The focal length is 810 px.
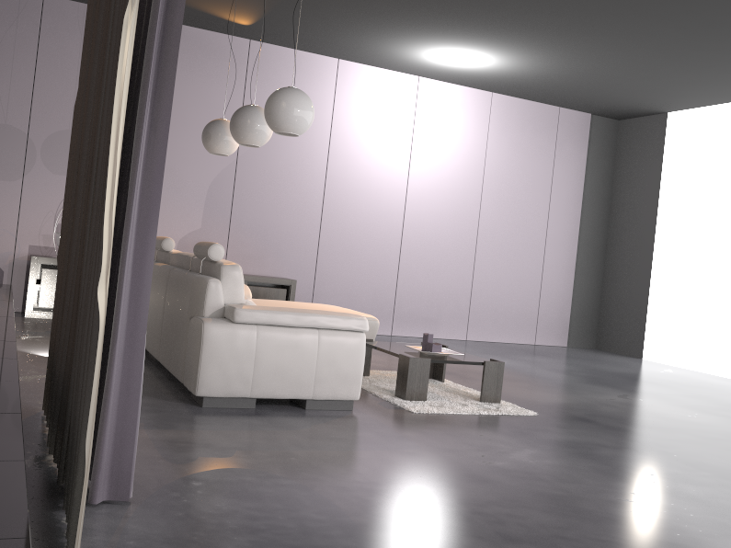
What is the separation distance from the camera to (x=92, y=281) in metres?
2.37

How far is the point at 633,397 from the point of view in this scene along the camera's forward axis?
6.33 meters

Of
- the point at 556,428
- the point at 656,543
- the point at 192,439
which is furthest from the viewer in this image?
the point at 556,428

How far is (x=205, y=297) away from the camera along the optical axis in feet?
14.4

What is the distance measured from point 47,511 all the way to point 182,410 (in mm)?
1644

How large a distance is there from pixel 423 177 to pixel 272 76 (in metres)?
2.07

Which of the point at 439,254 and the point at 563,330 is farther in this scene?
the point at 563,330

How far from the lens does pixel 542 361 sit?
828 centimetres

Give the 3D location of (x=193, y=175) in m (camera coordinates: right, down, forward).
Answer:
(-1.75, -1.01, 8.34)

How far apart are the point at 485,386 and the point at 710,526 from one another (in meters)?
2.28

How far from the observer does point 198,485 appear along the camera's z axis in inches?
115

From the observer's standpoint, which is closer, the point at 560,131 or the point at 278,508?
the point at 278,508

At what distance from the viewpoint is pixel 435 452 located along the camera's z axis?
149 inches

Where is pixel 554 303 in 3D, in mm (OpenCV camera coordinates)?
(2394, 377, 10240)

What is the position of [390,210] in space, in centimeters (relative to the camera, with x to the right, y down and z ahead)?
(28, -73, 925)

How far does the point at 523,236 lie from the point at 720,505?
6785 millimetres

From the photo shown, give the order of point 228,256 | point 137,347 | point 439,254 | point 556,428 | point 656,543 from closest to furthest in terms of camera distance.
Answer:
point 137,347 < point 656,543 < point 556,428 < point 228,256 < point 439,254

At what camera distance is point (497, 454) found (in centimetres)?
388

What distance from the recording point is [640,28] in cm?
663

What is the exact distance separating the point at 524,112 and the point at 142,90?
7.91 metres

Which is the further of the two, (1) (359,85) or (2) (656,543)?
(1) (359,85)

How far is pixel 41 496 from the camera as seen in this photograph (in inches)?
104

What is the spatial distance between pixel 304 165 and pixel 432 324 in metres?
2.39
